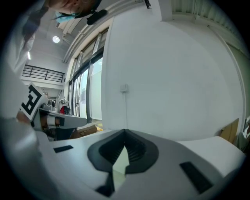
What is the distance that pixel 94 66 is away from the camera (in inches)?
63.91

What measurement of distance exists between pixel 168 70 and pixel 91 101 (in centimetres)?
174.1

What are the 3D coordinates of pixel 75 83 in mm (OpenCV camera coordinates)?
(-2294, -767, 2149)

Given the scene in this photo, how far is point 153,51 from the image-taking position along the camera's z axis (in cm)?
51.6

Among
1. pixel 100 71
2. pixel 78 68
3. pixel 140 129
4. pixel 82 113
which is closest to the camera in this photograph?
pixel 140 129

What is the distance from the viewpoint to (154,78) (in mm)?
510

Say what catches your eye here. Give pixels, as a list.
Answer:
- tall windows (84, 90)

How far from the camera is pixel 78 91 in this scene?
1871 mm

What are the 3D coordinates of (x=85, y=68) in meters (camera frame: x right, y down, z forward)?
(-1.514, -1.178, 1.812)

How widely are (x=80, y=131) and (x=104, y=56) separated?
1.17 metres

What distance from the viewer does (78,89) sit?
1863 millimetres

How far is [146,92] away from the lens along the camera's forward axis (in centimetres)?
53.9

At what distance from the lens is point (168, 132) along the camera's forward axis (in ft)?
1.37

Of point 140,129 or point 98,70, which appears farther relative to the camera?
point 98,70

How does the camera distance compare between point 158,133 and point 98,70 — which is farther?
point 98,70

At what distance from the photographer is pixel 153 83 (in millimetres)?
512

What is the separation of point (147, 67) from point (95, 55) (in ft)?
5.99

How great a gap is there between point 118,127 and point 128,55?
0.89 m
